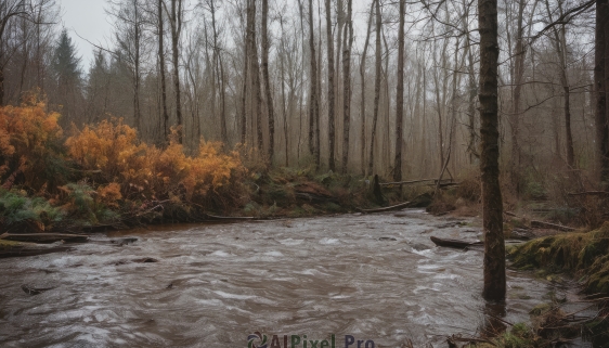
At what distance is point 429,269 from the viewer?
6260 mm

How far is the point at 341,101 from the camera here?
109ft

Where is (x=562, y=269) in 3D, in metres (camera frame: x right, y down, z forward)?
(3.67, 1.36, 5.53)

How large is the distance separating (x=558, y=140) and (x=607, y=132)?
37.7 feet

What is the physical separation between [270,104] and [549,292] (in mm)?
15620

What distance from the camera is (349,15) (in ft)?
71.6

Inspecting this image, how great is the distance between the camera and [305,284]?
5344 millimetres

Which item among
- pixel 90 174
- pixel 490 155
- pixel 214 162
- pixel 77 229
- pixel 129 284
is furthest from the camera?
pixel 214 162

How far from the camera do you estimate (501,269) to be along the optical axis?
426 cm

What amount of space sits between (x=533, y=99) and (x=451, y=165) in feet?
21.3

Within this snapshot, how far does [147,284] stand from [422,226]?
28.8 ft

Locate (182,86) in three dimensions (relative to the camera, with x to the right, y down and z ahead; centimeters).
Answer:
(-1116, -804, 3625)

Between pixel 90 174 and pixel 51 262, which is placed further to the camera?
pixel 90 174

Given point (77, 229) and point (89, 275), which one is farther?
point (77, 229)

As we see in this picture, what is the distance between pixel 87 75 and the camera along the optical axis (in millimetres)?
38543

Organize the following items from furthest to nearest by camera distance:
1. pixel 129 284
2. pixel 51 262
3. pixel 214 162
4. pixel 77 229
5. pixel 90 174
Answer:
pixel 214 162 → pixel 90 174 → pixel 77 229 → pixel 51 262 → pixel 129 284

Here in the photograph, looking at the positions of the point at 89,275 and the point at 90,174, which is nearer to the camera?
the point at 89,275

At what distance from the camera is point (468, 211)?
13.8m

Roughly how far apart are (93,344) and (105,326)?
0.39 m

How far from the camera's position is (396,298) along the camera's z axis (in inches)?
184

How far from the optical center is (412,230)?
11.0 m

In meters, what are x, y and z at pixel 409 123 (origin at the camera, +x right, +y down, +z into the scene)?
(12.09, -5.88, 45.26)

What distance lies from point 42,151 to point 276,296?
835 cm
